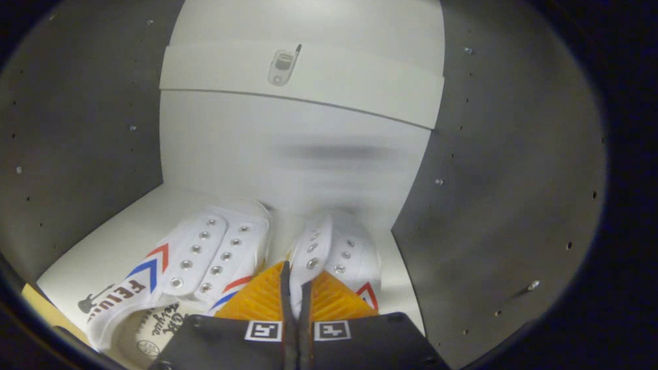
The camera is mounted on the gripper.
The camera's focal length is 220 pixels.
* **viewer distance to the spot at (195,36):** 15.6 centimetres.
